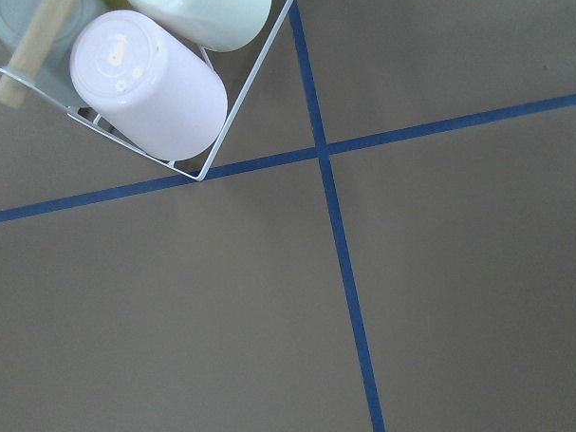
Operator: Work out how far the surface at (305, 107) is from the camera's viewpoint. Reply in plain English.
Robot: From the lens, the surface at (305, 107) is about 394 millimeters away.
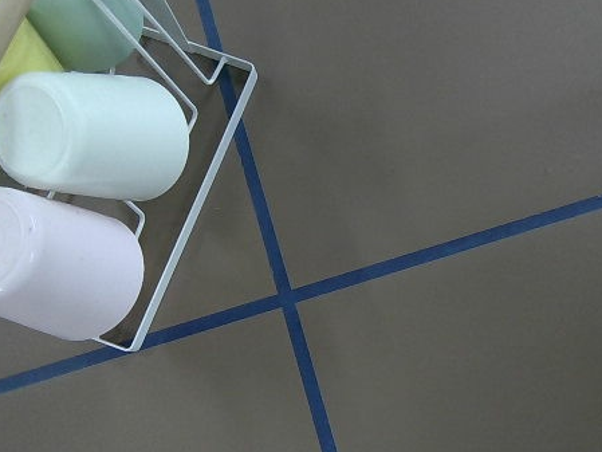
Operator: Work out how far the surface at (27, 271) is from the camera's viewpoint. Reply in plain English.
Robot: From the lens, the surface at (27, 271) is about 298 millimeters away.
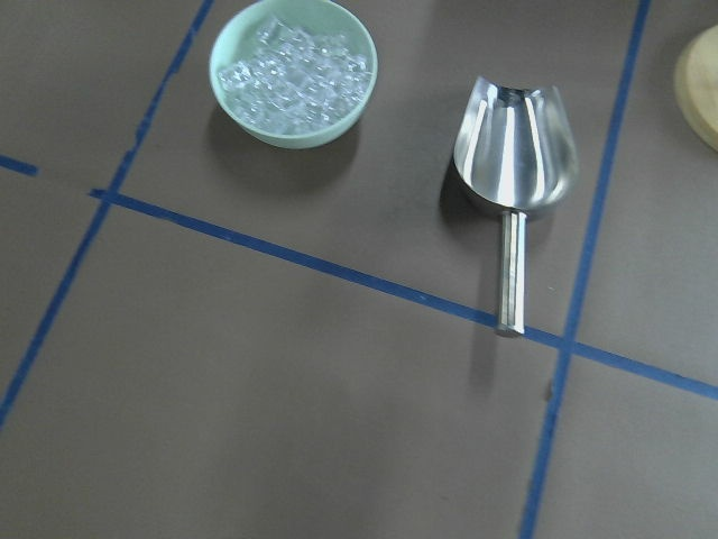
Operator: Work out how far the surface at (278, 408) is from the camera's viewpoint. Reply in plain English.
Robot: From the lens, the surface at (278, 408) is about 399 millimeters away.
